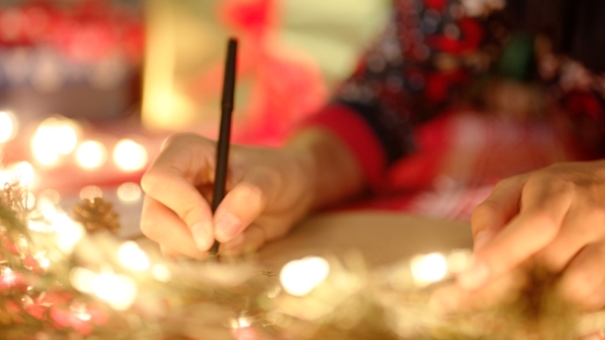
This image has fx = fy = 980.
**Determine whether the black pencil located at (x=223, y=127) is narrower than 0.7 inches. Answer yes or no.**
yes

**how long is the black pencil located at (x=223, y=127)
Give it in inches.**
5.4 inches

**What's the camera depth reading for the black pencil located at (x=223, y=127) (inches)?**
24.4 inches

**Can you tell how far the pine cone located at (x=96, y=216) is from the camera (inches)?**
23.8 inches

